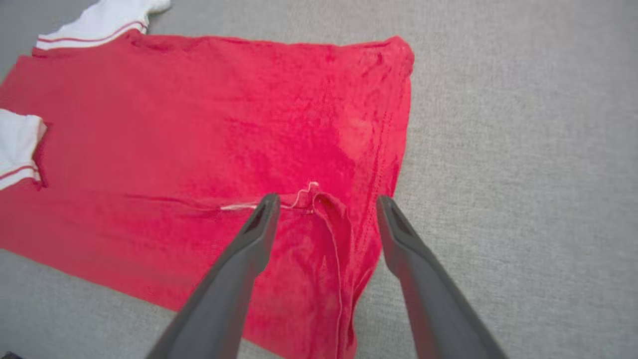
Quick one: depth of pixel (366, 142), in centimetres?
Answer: 17cm.
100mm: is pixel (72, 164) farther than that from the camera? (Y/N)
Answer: Y.
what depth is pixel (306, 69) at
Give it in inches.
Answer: 8in.
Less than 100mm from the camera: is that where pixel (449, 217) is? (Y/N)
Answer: N.
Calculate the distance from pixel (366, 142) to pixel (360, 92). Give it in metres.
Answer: 0.05m.
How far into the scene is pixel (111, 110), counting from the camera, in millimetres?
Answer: 226mm.
